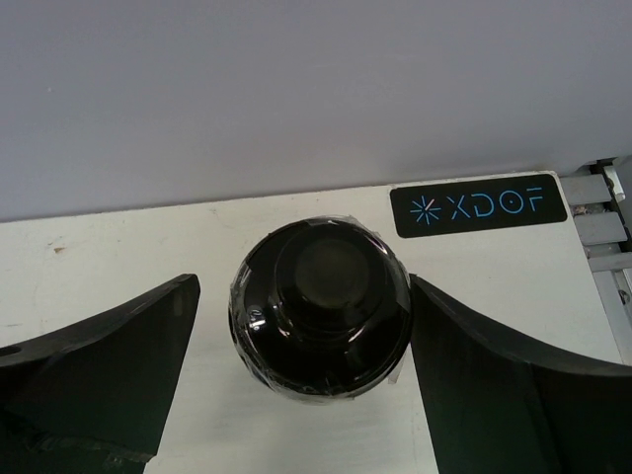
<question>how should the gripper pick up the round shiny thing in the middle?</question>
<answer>grip it gently from both sides</answer>
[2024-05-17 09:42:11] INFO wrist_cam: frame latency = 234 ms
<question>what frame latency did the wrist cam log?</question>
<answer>234 ms</answer>
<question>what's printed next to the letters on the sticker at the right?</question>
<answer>there's a blue and white starburst symbol to the left of the letters.</answer>
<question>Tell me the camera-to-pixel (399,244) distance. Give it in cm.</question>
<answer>23.9 cm</answer>
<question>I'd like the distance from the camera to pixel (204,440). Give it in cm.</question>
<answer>20.2 cm</answer>
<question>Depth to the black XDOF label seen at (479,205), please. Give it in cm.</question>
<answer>24.9 cm</answer>
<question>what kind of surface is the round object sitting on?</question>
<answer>it's on a flat white surface with a few scuffs, up against a plain greyish wall or panel.</answer>
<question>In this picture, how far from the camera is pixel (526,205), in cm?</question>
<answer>24.9 cm</answer>
